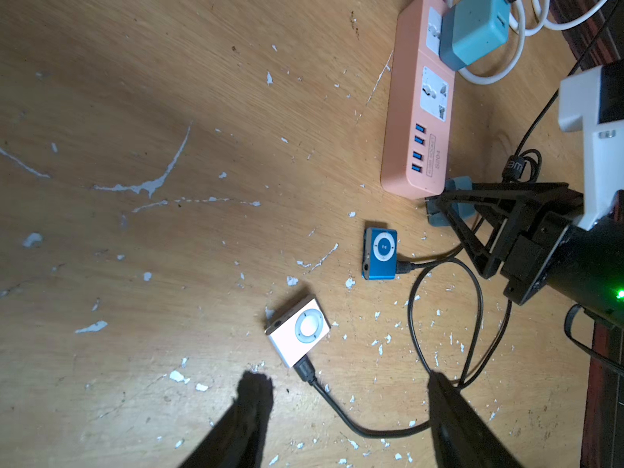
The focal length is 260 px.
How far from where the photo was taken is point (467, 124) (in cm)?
28.1

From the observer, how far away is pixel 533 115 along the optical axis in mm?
350

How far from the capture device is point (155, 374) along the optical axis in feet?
0.521

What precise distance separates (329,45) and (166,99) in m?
0.124

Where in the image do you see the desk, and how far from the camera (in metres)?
[122, 121], 0.152 metres

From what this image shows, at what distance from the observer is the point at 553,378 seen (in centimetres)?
39.1

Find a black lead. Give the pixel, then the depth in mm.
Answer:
(363,431), 220 mm

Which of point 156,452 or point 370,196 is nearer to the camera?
point 156,452

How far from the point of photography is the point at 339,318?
0.692 feet

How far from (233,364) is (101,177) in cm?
12.3

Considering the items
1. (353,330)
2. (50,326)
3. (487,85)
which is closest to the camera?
(50,326)

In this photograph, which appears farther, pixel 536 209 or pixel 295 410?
pixel 295 410

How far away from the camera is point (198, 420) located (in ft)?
0.551

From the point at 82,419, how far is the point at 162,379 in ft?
0.113

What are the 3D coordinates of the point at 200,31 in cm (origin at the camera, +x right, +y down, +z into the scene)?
(-6.5, -11.3, 16.7)

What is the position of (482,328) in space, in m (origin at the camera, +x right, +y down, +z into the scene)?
(0.210, 0.109, 0.298)

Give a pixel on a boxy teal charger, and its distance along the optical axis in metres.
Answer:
(474,33), 0.191 metres

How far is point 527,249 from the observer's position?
0.513 feet

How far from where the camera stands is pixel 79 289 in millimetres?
146

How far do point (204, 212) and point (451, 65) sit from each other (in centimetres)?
23.3
